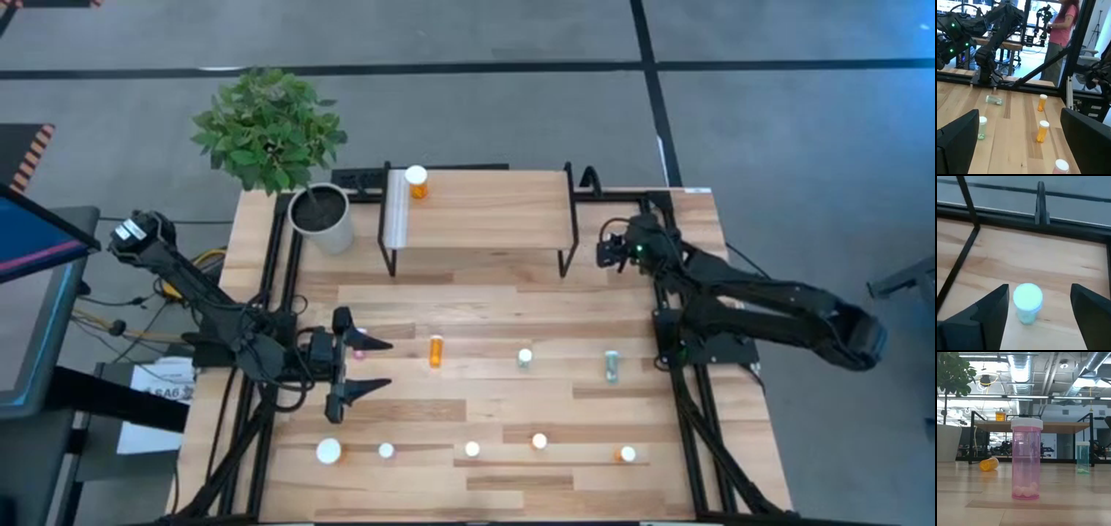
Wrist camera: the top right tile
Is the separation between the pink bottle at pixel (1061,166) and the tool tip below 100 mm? no
